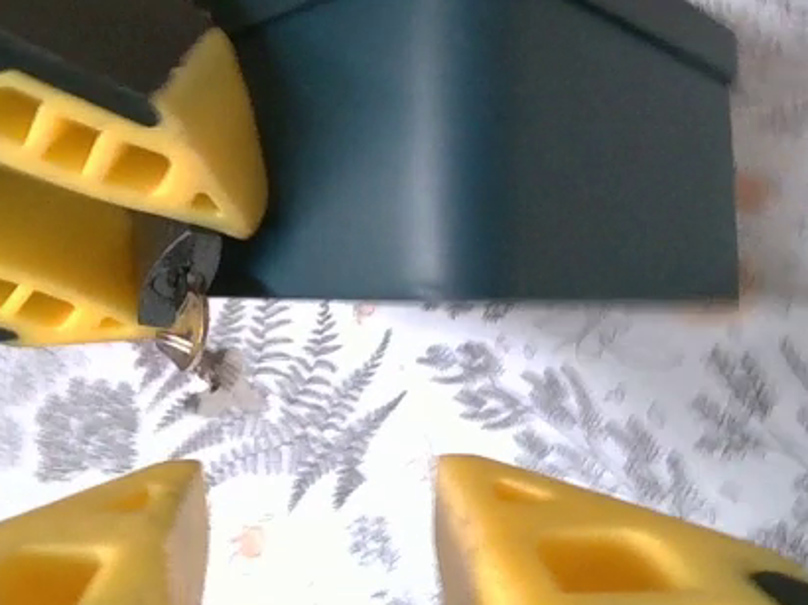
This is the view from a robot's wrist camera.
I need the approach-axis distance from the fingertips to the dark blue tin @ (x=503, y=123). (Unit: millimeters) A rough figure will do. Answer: 59 millimetres.
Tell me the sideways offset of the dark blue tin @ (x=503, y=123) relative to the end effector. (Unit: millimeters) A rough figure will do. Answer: About 33 millimetres to the right.
